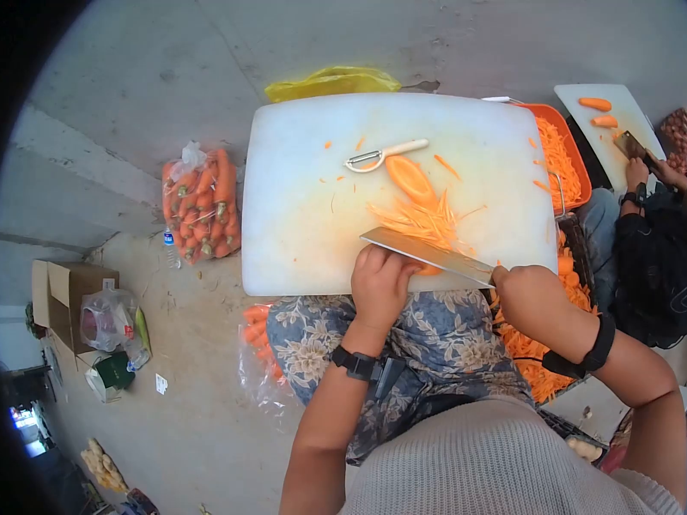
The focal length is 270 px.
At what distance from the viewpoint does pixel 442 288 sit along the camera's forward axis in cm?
41.8

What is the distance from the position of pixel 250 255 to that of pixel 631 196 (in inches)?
34.83

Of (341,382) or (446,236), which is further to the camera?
(446,236)

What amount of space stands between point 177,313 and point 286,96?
2.876 feet

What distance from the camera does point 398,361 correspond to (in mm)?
352

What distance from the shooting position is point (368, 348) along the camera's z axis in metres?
0.347

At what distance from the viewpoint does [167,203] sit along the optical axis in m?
0.638

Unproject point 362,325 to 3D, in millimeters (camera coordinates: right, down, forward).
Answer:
(25, 95, 360)

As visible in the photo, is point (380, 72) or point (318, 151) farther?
point (380, 72)

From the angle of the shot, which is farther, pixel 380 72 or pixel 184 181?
pixel 184 181

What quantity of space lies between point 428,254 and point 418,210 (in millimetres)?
76

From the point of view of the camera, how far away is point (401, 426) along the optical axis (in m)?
0.375

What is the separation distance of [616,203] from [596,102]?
34.1 centimetres

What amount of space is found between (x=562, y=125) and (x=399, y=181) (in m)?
0.559

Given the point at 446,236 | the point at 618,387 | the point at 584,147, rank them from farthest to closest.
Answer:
the point at 584,147 → the point at 446,236 → the point at 618,387

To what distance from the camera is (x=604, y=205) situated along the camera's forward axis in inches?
15.94

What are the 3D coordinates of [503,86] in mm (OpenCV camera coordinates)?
(487, -582, 611)

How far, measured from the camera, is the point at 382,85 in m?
0.538

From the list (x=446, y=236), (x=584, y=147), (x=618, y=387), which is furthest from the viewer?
(x=584, y=147)

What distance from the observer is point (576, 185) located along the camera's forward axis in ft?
1.569

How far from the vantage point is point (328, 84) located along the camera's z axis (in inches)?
22.61

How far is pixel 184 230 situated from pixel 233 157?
10.57 inches

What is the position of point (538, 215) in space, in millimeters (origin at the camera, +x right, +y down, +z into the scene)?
(336, -80, 366)
